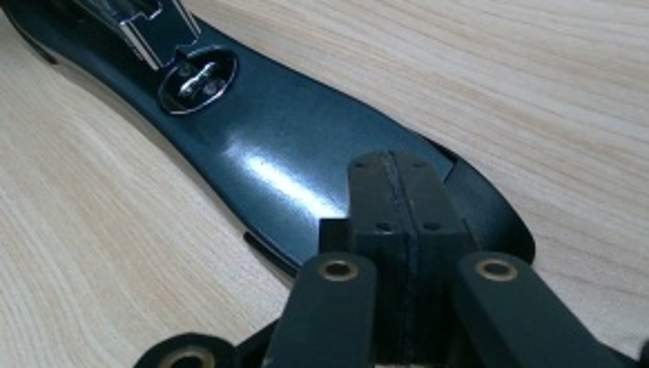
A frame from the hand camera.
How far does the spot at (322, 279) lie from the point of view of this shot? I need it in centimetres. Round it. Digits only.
7
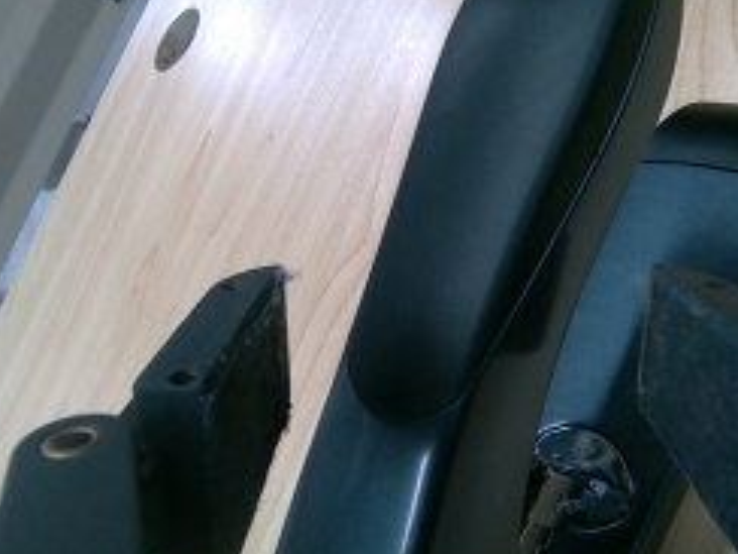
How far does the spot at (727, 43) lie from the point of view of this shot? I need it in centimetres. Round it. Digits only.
19
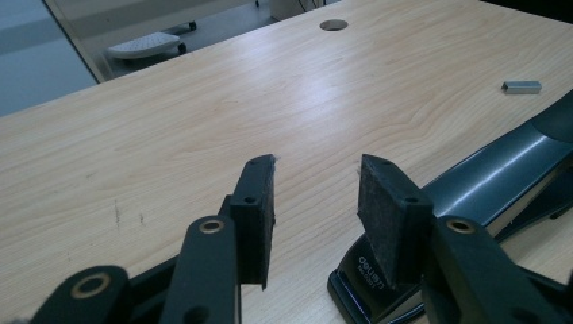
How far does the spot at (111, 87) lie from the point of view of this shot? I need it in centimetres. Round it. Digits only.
44
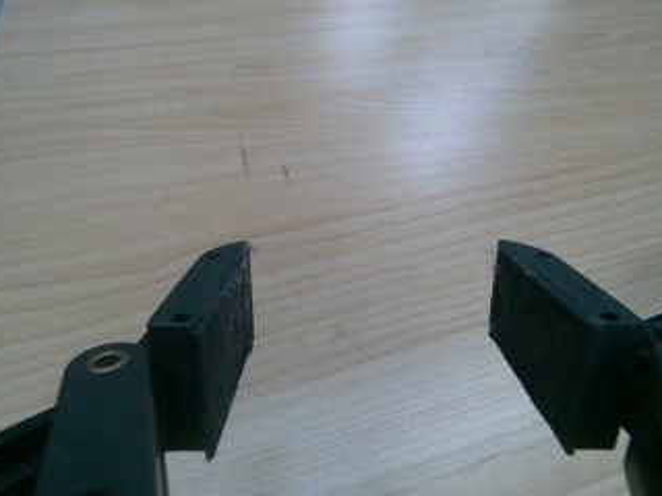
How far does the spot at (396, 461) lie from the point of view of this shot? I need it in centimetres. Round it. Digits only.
16
